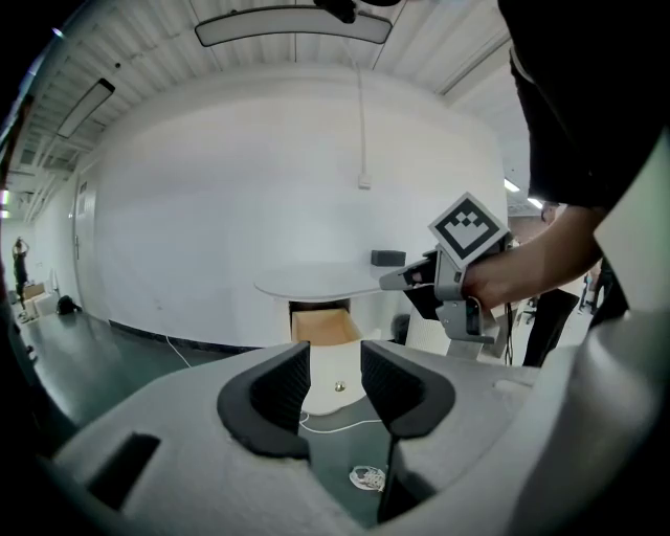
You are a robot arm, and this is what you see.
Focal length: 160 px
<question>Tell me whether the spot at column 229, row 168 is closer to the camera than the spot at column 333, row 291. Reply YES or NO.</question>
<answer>NO.</answer>
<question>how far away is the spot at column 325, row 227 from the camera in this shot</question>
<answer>1.60 m.</answer>
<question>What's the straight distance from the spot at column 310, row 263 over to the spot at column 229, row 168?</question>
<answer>1.34 m.</answer>
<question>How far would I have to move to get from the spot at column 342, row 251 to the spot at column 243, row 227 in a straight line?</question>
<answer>1.06 m.</answer>
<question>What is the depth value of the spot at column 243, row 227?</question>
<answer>1.43 m.</answer>
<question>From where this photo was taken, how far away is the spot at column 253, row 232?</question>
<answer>1.46 m.</answer>
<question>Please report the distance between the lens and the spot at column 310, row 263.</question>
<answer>1.63 m.</answer>
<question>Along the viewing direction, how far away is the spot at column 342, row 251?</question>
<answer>1.68 m.</answer>
